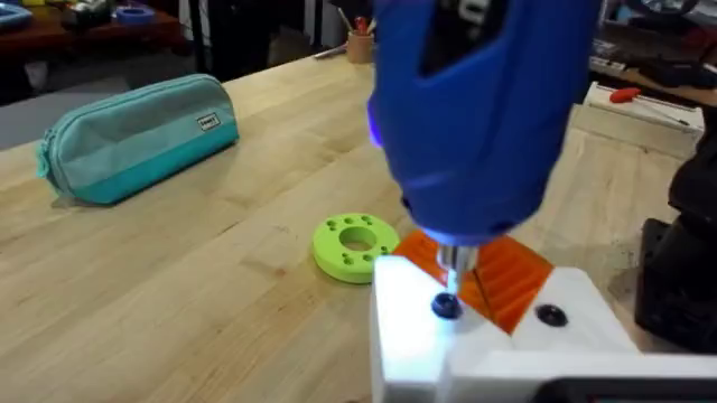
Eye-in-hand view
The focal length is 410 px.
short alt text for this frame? Blue driving tool above a workbench
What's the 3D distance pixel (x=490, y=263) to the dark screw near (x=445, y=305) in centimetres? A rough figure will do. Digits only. 3
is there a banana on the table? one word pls No
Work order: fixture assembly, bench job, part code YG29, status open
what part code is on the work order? The part code is YG29.
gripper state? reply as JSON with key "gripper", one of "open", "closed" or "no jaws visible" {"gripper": "no jaws visible"}
